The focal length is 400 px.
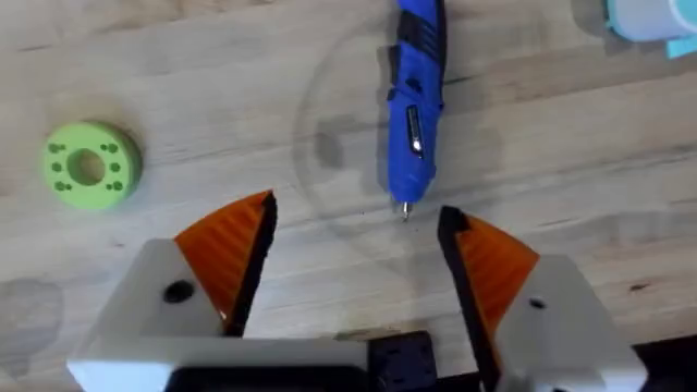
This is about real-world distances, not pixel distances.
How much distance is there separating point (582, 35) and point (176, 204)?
1.464ft

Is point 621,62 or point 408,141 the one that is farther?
point 621,62

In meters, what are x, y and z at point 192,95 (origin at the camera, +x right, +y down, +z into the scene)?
(-0.161, -0.095, 0.398)

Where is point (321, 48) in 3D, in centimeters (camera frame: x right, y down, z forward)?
(-3.1, -13.9, 39.0)

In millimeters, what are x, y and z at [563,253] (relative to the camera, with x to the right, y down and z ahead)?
(235, 70, 444)

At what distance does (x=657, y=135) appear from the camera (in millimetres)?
415

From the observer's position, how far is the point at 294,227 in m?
0.43

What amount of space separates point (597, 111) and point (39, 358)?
678mm

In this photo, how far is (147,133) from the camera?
0.41 m

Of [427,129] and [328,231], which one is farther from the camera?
[328,231]

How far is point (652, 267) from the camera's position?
450 millimetres

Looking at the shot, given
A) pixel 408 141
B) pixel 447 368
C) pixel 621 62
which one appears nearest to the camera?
pixel 408 141

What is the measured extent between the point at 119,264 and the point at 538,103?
47.9 cm

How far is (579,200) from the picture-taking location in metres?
0.43

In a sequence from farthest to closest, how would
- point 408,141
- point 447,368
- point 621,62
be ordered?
point 447,368 > point 621,62 > point 408,141

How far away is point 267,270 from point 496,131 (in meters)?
0.29

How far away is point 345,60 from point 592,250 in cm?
34.2

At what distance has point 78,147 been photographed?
389 millimetres

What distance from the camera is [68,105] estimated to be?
39.8 cm

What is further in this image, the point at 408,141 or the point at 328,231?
the point at 328,231

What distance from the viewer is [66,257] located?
0.43 m

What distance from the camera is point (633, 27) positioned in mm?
353

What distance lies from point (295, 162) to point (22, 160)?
0.28 meters
